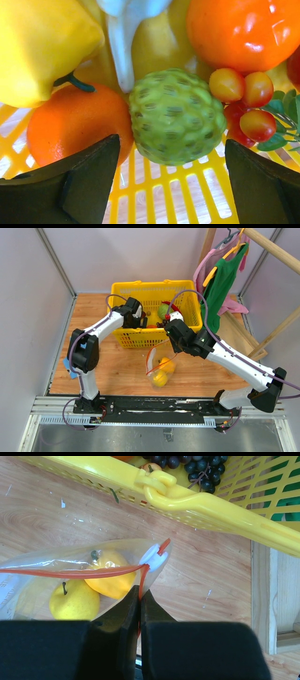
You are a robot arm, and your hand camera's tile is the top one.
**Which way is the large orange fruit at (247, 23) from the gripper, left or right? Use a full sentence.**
From the hand's current position, the large orange fruit at (247, 23) is to the right.

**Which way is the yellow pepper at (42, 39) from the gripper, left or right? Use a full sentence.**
From the hand's current position, the yellow pepper at (42, 39) is to the left.

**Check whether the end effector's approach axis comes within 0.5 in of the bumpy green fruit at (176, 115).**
Nope.

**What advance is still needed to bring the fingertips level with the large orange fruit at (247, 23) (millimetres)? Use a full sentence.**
The axial distance from the jaws to the large orange fruit at (247, 23) is 40 mm.

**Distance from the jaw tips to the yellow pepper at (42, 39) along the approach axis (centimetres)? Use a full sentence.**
The yellow pepper at (42, 39) lies ahead of the gripper tips, along the gripper axis, by 0.7 cm.

